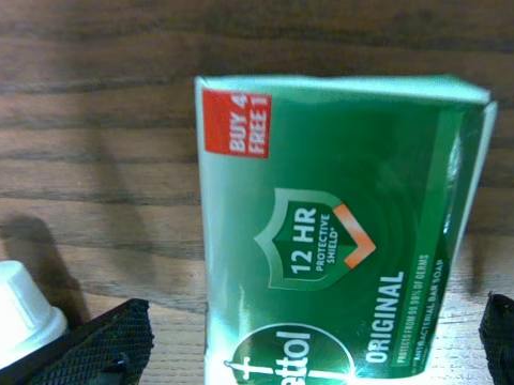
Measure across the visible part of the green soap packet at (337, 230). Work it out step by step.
Real size ≈ 5.2 cm
Opposite edges: (205, 230), (464, 230)
Size in the image = 464 − 205 = 259 px
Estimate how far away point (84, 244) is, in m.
0.102
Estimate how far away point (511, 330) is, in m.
0.082
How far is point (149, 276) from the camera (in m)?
0.105
